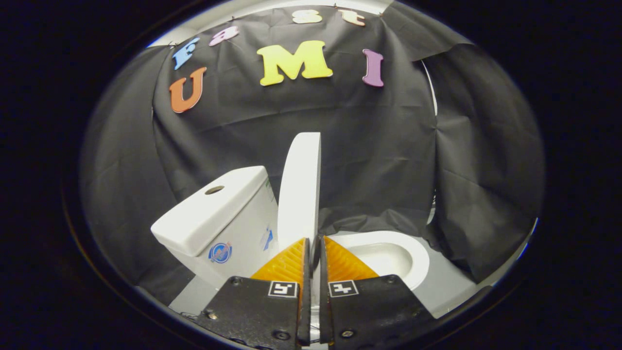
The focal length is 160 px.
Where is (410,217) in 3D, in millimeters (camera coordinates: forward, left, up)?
(1028, -751, -362)

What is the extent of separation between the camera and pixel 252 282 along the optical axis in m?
0.06

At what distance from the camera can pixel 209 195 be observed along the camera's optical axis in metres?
0.26

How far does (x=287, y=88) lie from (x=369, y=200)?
1.00 metres

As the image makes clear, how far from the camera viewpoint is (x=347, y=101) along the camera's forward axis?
77.3cm

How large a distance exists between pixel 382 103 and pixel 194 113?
1.15 meters

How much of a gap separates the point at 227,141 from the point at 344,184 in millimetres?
816

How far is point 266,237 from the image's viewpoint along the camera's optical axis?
36.8cm

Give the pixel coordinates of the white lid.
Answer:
[300,189]

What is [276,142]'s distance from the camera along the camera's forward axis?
843 mm

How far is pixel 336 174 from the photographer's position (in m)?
1.01

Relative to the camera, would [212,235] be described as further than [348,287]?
Yes

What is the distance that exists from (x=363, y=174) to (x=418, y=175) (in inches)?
16.18

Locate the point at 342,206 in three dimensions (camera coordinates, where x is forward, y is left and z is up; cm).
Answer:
(112.4, -19.7, -24.4)

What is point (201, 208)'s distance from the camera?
20.6 cm

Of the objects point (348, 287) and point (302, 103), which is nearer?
point (348, 287)

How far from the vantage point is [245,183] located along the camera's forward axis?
12.79 inches

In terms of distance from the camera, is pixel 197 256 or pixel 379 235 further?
pixel 379 235
